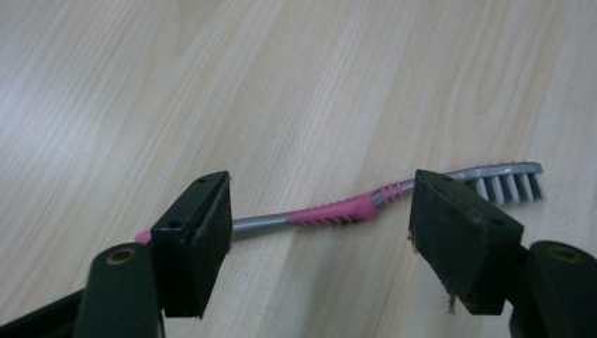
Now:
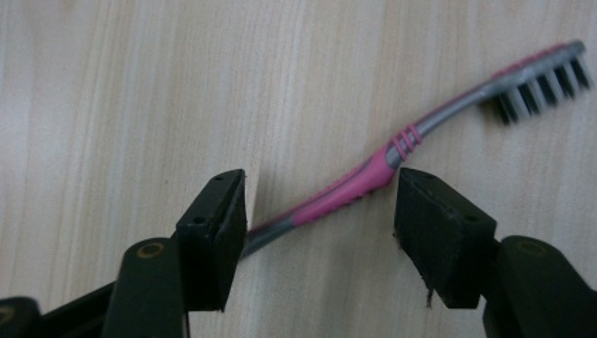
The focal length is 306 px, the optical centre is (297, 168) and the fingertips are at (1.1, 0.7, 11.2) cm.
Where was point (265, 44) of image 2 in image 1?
[300, 101]
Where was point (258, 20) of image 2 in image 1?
[300, 84]
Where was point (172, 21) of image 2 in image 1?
[242, 74]
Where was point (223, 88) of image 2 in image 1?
[263, 123]
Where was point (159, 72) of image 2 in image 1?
[223, 105]
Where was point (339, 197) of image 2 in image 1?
[331, 211]
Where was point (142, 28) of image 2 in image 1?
[221, 75]
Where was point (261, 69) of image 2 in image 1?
[293, 117]
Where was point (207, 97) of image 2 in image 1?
[250, 128]
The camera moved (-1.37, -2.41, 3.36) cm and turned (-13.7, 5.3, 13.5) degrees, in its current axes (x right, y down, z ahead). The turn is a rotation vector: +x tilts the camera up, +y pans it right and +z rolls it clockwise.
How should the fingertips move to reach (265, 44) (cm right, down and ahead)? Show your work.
Same point in image 1: (300, 101)
Lens distortion: small
With the camera's turn undone = (300, 101) rotated by (13.7, -5.3, -13.5) degrees = (244, 23)
Parallax in x = 244 - 265 = -21 px
Pixels from centre = 244 - 297 = -53 px
Depth = (focal length * move right - pixels from centre * move ahead) / parallax = (306 * (-1.37) - (-53) * 3.36) / (-21) = (-419.22 - (-178.08)) / (-21) = -241.14 / (-21) = 11.5 cm
Right of the camera = (x - centre x) * depth / focal length = (265 - 297) * 11.5 / 306 = -1.2 cm
Down from the camera = (y - centre y) * depth / focal length = (44 - 168) * 11.5 / 306 = -4.7 cm
Offset = (right, down, depth) - fingertips = (-1.2, -4.7, 11.5) - (1.1, 0.7, 11.2) = (-2.3, -5.4, 0.3) cm
Between the fingers? no
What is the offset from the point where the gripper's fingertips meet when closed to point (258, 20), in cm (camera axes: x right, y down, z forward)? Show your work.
Same point in image 1: (300, 84)
Lens distortion: small
With the camera's turn undone = (300, 84) rotated by (13.7, -5.3, -13.5) degrees = (239, 3)
Parallax in x = 239 - 258 = -19 px
Pixels from centre = 239 - 297 = -58 px
Depth = (focal length * move right - pixels from centre * move ahead) / parallax = (306 * (-1.37) - (-58) * 3.36) / (-19) = (-419.22 - (-194.88)) / (-19) = -224.34 / (-19) = 11.8 cm
Right of the camera = (x - centre x) * depth / focal length = (258 - 297) * 11.8 / 306 = -1.5 cm
Down from the camera = (y - centre y) * depth / focal length = (20 - 168) * 11.8 / 306 = -5.7 cm
Offset = (right, down, depth) - fingertips = (-1.5, -5.7, 11.8) - (1.1, 0.7, 11.2) = (-2.6, -6.4, 0.6) cm
Between the fingers? no
